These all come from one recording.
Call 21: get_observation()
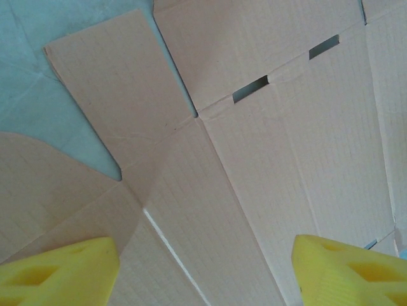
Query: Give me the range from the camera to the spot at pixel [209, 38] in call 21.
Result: Maybe 10.3 cm.
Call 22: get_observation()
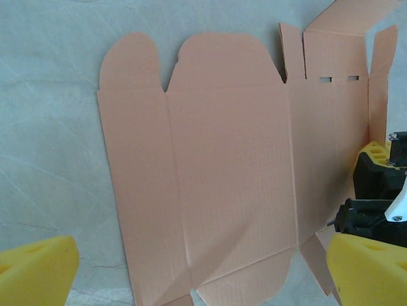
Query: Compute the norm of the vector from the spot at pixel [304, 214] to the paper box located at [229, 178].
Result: Best guess: 9.8 cm.
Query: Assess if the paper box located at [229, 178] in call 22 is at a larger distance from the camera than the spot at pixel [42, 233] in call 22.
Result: yes
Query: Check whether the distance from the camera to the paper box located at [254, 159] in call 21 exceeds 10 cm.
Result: yes
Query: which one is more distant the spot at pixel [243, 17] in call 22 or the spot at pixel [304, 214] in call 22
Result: The spot at pixel [304, 214] in call 22 is deeper.
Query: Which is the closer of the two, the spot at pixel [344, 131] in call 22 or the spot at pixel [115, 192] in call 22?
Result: It looks like the spot at pixel [115, 192] in call 22 is nearer.
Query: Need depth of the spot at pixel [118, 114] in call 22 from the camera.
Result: I'd say 15.2 cm.
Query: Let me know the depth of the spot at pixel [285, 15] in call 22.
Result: Looks like 21.3 cm.
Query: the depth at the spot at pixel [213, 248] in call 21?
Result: Around 12.0 cm.
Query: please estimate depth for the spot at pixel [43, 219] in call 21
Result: 8.0 cm.
